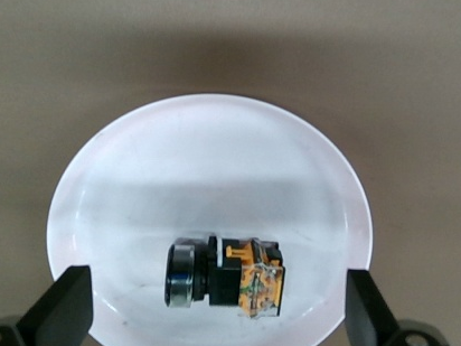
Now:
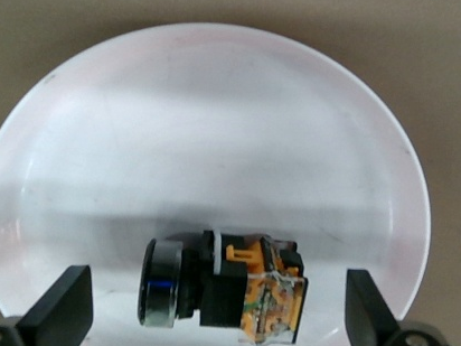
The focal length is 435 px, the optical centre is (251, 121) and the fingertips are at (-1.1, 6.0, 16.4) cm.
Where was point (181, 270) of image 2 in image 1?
[194, 265]
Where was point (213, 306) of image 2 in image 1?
[218, 290]
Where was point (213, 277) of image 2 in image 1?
[217, 269]
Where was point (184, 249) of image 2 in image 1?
[195, 250]
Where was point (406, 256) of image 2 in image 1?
[358, 249]
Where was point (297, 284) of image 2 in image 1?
[277, 272]
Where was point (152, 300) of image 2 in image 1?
[175, 287]
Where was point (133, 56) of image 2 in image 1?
[153, 116]
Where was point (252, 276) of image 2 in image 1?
[245, 267]
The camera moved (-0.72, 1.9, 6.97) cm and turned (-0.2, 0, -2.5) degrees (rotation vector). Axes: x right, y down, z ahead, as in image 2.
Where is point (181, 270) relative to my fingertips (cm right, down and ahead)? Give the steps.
Same point in image 1: (194, 265)
Lens distortion: small
Corrected for the turn = (194, 265) rotated by (0.2, 0, 2.5) degrees = (188, 261)
Parallax in y = 261 - 270 = -9 px, too small to triangulate
Depth ~ 17.6 cm
Right of the camera = (x - centre x) * depth / focal length = (181 - 251) * 17.6 / 435 = -2.8 cm
Down from the camera = (y - centre y) * depth / focal length = (270 - 121) * 17.6 / 435 = 6.0 cm
Offset = (right, down, depth) - fingertips = (-2.8, 6.0, 17.6) - (-1.1, 6.0, 16.4) = (-1.7, 0.0, 1.2) cm
Between the fingers? maybe
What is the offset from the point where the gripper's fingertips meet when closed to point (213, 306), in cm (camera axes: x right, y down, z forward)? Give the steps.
Same point in image 1: (218, 290)
Lens distortion: small
Corrected for the turn = (218, 290) rotated by (0.2, 0, 2.5) degrees = (211, 287)
Parallax in y = 287 - 306 = -19 px
Pixels from centre = 287 - 121 = 166 px
Depth = (focal length * move down - pixels from centre * move ahead) / parallax = (435 * 1.9 - 166 * 6.97) / (-19) = (826.5 - 1157.02) / (-19) = -330.52 / (-19) = 17.4 cm
Right of the camera = (x - centre x) * depth / focal length = (213 - 251) * 17.4 / 435 = -1.5 cm
Down from the camera = (y - centre y) * depth / focal length = (306 - 121) * 17.4 / 435 = 7.4 cm
Offset = (right, down, depth) - fingertips = (-1.5, 7.4, 17.4) - (-1.1, 6.0, 16.4) = (-0.4, 1.4, 1.0) cm
Between the fingers? maybe
